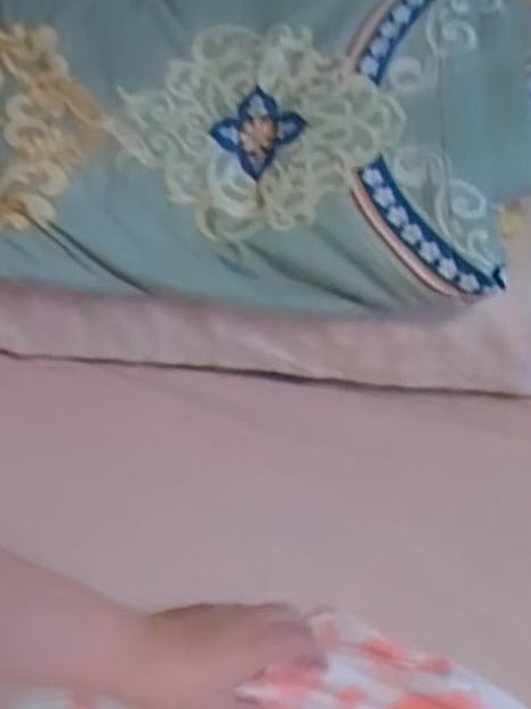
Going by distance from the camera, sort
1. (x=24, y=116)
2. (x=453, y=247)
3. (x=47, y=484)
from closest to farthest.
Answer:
(x=453, y=247) → (x=24, y=116) → (x=47, y=484)

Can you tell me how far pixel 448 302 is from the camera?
0.648m

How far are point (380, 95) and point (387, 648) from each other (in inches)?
17.19

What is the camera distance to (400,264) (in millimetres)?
640

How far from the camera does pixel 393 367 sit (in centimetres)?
75.0

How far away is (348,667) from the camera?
627mm

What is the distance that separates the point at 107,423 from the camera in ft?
2.547

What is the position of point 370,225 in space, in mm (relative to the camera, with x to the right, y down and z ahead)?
(80, -96, 650)

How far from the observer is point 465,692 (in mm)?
611

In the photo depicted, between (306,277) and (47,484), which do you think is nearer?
(306,277)

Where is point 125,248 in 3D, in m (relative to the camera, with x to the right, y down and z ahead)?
(-0.114, -0.083, 0.672)

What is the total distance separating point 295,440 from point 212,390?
0.092 meters

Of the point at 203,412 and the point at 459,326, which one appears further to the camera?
the point at 203,412

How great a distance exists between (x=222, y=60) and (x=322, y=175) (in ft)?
0.432

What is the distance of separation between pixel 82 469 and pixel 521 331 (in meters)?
0.413

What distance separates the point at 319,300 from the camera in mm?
673

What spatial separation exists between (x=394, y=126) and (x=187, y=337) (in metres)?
0.243

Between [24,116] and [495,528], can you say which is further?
[495,528]

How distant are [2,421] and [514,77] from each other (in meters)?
0.532

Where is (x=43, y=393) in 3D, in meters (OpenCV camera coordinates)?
(-0.211, 0.039, 0.772)

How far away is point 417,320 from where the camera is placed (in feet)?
2.244

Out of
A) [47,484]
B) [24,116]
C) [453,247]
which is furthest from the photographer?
[47,484]

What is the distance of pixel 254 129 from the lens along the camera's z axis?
69.2 cm
